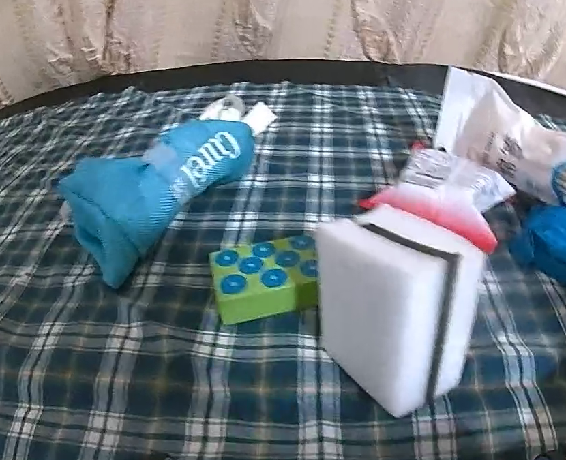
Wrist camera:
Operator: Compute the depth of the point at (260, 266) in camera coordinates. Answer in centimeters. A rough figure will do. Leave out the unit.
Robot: 17
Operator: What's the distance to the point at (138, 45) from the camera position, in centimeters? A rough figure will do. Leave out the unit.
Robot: 42
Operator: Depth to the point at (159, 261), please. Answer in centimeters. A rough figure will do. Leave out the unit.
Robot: 19
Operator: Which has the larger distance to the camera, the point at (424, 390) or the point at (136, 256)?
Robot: point at (136, 256)
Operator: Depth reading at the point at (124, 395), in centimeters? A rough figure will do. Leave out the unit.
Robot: 13
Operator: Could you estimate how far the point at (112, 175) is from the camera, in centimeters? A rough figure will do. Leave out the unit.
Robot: 18
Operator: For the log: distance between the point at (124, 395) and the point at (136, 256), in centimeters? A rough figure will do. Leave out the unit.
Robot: 6
